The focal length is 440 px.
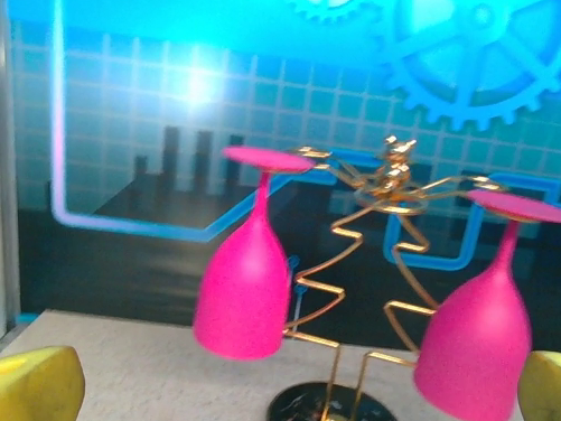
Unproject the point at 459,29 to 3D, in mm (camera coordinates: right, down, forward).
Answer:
(231, -233, 553)

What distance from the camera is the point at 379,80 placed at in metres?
0.571

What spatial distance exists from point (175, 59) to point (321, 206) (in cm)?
27.6

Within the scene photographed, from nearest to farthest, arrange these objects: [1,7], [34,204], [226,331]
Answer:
[226,331] → [1,7] → [34,204]

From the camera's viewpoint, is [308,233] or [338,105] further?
[308,233]

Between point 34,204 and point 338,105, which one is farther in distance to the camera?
point 34,204

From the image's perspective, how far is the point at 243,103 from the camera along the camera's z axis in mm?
582

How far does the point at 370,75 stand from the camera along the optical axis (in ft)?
1.871

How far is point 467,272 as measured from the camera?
64.1 centimetres

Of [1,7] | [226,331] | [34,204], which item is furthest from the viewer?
[34,204]

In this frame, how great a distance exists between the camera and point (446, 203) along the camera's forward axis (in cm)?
61.4

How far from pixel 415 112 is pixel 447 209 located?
0.147 meters

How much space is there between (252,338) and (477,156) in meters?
0.418

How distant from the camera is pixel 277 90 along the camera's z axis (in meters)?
0.576

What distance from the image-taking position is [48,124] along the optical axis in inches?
23.29

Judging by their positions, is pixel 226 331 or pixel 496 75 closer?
pixel 226 331

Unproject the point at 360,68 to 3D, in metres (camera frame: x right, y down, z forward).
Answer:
(0.104, -0.185, 0.568)

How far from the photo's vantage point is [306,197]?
614 mm

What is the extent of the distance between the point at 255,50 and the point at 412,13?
0.205 meters

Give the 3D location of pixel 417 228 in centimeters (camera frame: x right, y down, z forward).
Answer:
(19.7, 2.7, 62.3)

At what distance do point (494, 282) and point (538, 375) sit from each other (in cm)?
26.8

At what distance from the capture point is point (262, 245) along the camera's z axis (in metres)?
0.364

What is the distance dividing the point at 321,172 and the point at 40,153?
0.386 meters
